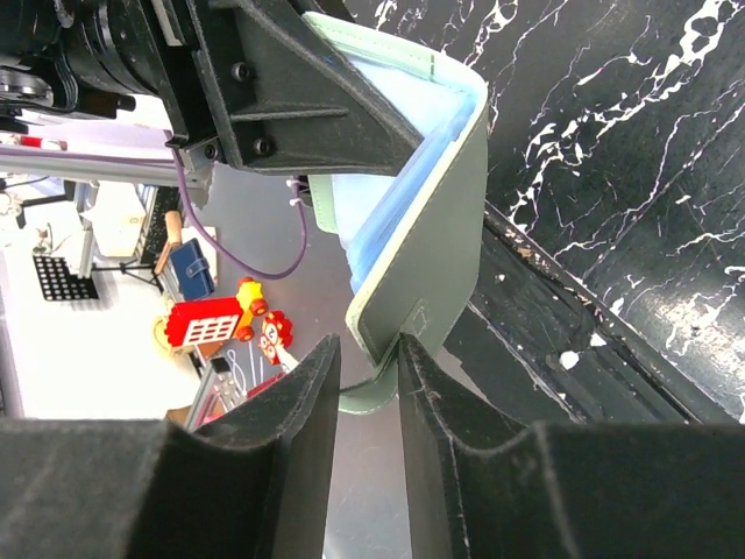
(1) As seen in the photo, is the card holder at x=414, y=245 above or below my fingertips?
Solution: In the photo, the card holder at x=414, y=245 is above the fingertips.
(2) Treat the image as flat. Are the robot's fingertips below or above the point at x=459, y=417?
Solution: In the image, the robot's fingertips are above the point at x=459, y=417.
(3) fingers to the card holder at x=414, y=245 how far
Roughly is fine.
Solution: The card holder at x=414, y=245 is located 0.04 meters from the end effector's fingertips.
